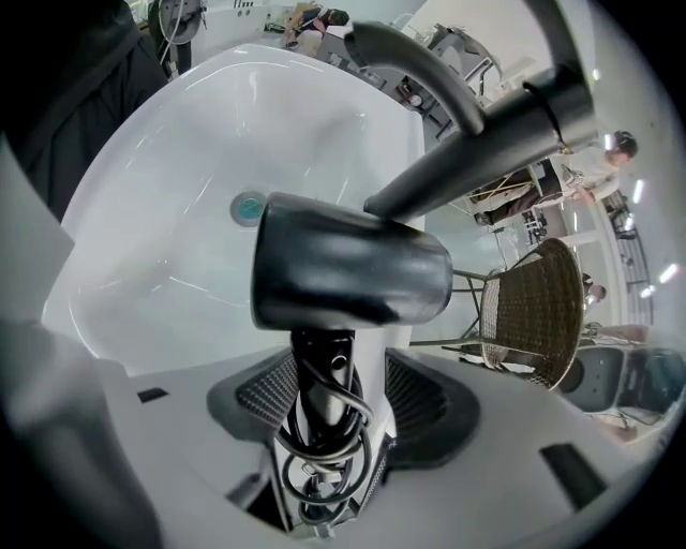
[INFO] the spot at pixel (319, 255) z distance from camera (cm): 7.1
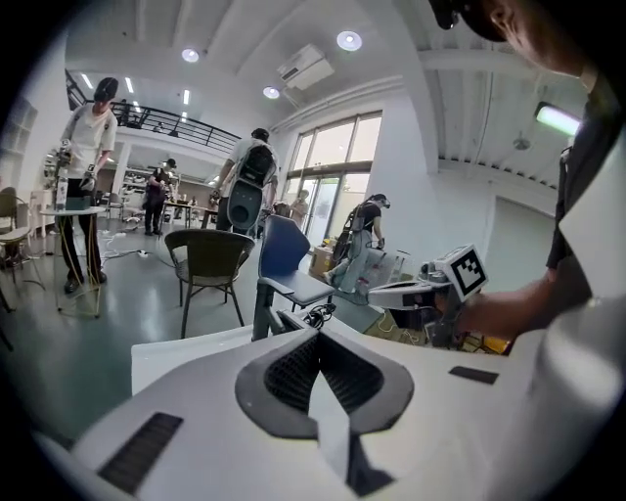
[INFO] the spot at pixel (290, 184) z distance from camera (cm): 502.7
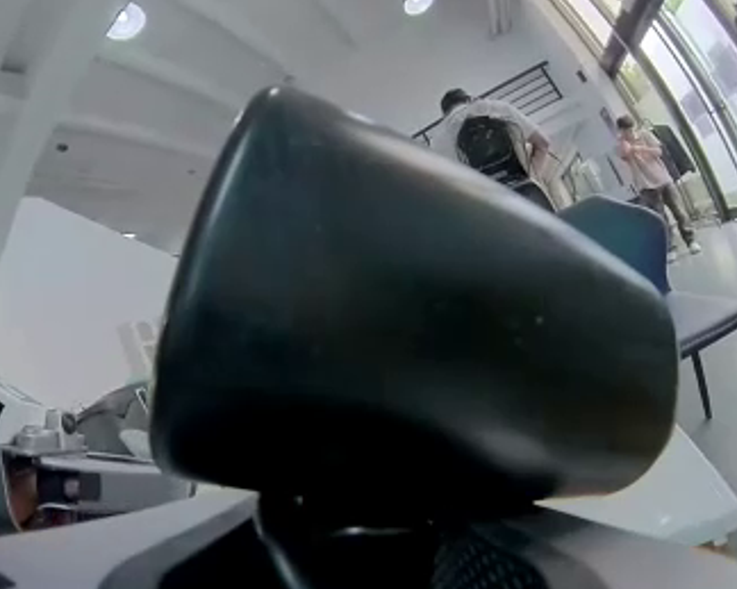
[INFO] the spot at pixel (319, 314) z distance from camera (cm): 6.8
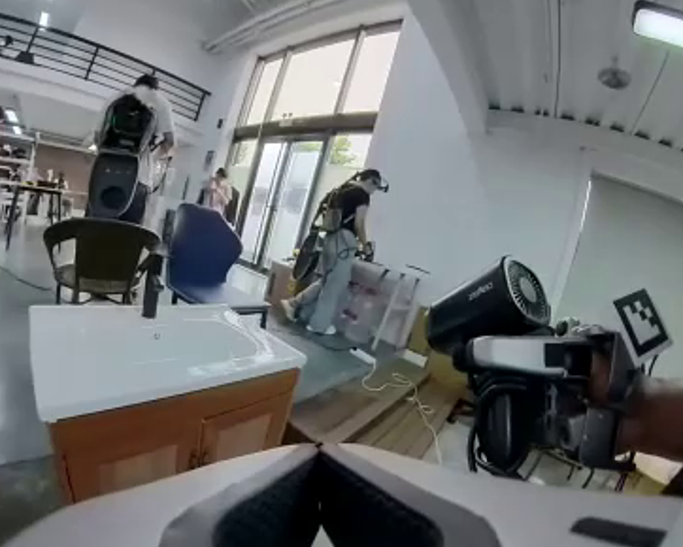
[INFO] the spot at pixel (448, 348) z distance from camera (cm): 27.8
